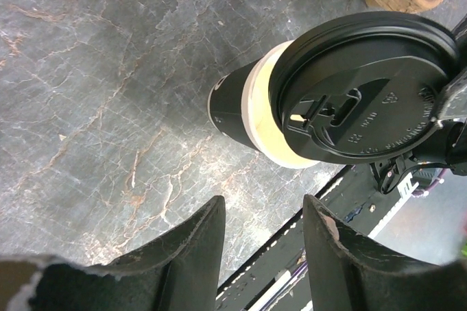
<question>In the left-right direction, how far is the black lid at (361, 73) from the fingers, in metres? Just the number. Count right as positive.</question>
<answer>+0.040</answer>
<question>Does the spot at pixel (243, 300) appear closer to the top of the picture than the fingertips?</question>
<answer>no</answer>
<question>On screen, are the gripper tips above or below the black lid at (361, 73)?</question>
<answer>below</answer>
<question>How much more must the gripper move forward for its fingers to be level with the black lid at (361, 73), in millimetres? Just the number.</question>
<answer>21</answer>
